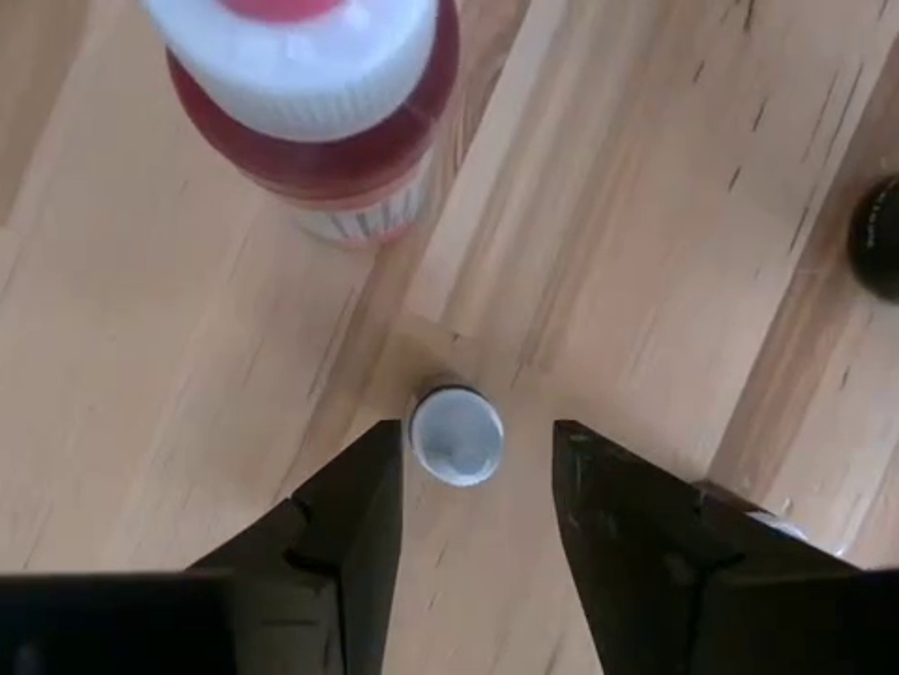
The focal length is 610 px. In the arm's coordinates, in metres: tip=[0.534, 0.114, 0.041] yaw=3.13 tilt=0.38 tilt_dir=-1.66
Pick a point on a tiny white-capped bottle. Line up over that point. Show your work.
Tiny white-capped bottle: at (456, 435)
Spot straight below the gripper: (481, 441)
Offset right in the picture ≈ -0.005 m
Offset up in the picture ≈ 0.001 m
Picture right, in the arm's axes = (cos(yaw), sin(yaw)) = (cos(3.13), sin(3.13)) = (-1.000, 0.012)
Picture up, in the arm's axes = (-sin(yaw), cos(yaw)) = (-0.012, -1.000)
Move = offset right * picture right + offset up * picture up = -0.005 * (-1.000, 0.012) + 0.001 * (-0.012, -1.000) = (0.005, -0.001) m
Target = tip + move = (0.534, 0.114) + (0.005, -0.001) = (0.539, 0.113) m
Length of the move = sqrt(0.005^2 + (-0.001)^2) = 0.005 m
Lined up before the move (within 0.02 m)? 0.005 < 0.02, so yes
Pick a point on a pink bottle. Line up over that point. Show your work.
Pink bottle: at (315, 94)
Spot straight below the gripper: (481, 441)
Offset right in the picture ≈ -0.022 m
Offset up in the picture ≈ 0.041 m
Picture right, in the arm's axes = (cos(yaw), sin(yaw)) = (cos(3.13), sin(3.13)) = (-1.000, 0.012)
Picture up, in the arm's axes = (-sin(yaw), cos(yaw)) = (-0.012, -1.000)
Move = offset right * picture right + offset up * picture up = -0.022 * (-1.000, 0.012) + 0.041 * (-0.012, -1.000) = (0.022, -0.041) m
Target = tip + move = (0.534, 0.114) + (0.022, -0.041) = (0.556, 0.073) m
Length of the move = sqrt(0.022^2 + (-0.041)^2) = 0.047 m
Lined up before the move (within 0.02 m)? 0.047 >= 0.02, so no
